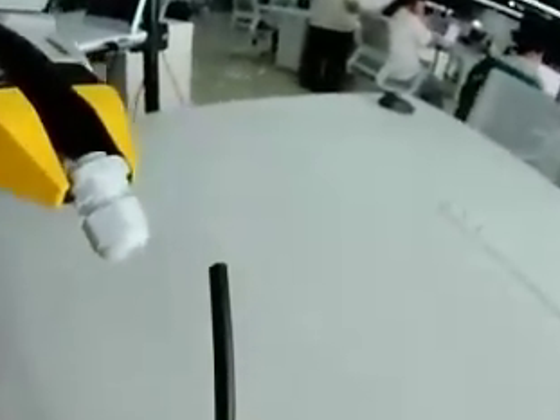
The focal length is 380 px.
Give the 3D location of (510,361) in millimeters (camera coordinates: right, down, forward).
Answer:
(244, 136, 317)

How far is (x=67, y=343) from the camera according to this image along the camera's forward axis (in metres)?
0.25

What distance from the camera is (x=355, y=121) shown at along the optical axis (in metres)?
0.79

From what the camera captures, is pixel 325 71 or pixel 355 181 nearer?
pixel 355 181

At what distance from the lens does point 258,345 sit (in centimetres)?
28.3

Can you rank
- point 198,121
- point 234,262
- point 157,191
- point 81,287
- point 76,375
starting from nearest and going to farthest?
point 76,375
point 81,287
point 234,262
point 157,191
point 198,121

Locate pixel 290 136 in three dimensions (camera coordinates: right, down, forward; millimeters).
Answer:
(21, -127, 650)

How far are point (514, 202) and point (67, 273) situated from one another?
0.75 m

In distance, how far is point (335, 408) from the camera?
0.25 meters

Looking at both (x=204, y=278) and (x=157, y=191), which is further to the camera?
(x=157, y=191)

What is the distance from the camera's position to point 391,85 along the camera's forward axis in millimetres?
2820

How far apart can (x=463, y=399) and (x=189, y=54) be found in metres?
2.05

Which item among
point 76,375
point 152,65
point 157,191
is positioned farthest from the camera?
point 152,65

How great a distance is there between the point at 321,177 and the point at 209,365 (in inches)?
13.37

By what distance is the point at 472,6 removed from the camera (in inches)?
136.65

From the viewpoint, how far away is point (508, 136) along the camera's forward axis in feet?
3.20

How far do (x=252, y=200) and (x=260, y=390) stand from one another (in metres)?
0.25

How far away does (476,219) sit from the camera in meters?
0.54

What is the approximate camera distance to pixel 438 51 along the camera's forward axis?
3.25 meters

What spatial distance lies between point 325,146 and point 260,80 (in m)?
3.18

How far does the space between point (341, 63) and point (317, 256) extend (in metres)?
3.17

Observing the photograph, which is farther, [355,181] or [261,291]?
[355,181]

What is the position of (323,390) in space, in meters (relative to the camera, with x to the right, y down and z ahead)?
(0.036, 0.131, 0.260)
